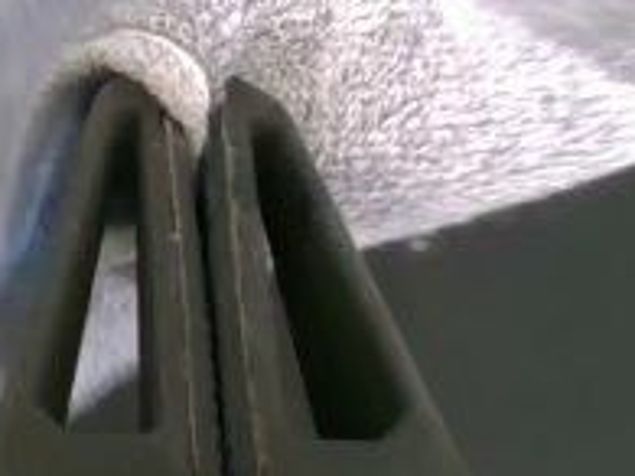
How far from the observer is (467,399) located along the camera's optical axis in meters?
0.286

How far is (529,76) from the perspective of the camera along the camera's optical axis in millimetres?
191

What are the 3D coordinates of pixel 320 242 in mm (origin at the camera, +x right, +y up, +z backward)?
(0, 0, -108)

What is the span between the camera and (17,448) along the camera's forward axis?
0.082 m

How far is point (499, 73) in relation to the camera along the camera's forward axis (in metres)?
0.187

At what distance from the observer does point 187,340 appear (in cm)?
9.5

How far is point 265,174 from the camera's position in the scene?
11.6cm

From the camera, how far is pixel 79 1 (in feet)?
0.719

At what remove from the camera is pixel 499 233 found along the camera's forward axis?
296 millimetres

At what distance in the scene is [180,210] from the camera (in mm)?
108

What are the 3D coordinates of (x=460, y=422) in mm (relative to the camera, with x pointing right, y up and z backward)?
(34, -46, -284)

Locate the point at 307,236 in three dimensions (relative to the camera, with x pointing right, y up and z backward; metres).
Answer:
(-0.001, 0.000, -0.109)
